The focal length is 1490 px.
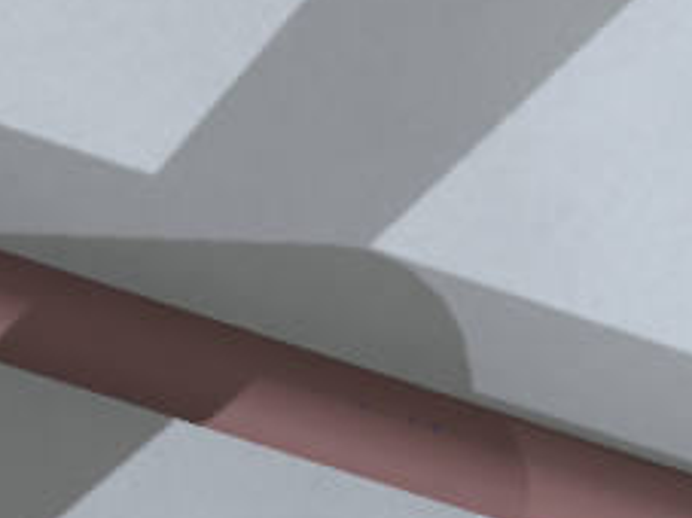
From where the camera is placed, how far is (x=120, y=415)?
0.348 feet

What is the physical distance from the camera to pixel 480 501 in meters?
0.100

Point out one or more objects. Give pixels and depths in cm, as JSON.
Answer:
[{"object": "pen", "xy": [281, 397], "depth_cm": 9.8}]

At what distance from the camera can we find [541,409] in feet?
0.347

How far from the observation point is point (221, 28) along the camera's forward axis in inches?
3.95

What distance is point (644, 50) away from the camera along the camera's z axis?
0.100 m

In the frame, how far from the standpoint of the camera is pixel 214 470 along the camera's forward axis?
0.107 metres

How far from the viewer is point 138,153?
102 millimetres
